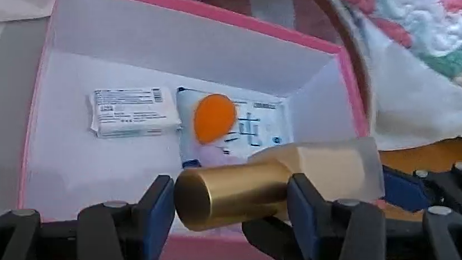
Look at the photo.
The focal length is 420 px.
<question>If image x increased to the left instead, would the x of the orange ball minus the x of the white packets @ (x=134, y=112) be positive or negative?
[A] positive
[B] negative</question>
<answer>B</answer>
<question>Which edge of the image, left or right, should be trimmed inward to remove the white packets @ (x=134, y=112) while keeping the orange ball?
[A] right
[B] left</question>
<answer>B</answer>
